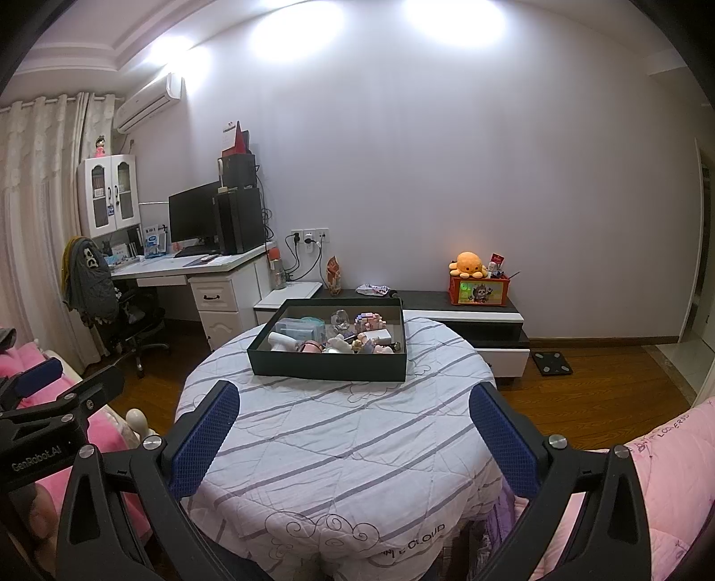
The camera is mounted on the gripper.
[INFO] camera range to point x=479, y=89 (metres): 1.10
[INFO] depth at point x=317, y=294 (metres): 1.66
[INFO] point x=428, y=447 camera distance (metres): 0.31
